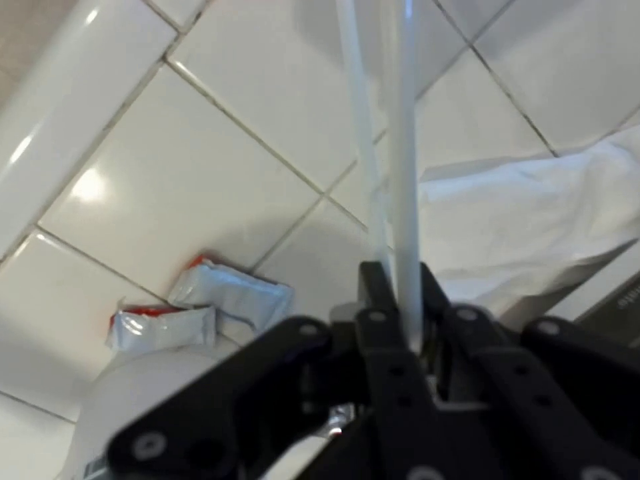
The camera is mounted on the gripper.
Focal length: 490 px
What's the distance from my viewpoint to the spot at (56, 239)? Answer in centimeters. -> 26.4 cm
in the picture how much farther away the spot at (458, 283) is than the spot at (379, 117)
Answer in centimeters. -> 5.2 cm
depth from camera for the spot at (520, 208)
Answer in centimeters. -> 31.0 cm
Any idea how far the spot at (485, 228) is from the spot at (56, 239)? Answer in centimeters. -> 25.7 cm
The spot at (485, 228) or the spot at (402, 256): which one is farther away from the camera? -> the spot at (485, 228)
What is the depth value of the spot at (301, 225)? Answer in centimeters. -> 29.2 cm
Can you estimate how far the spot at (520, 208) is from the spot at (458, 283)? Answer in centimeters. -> 6.1 cm
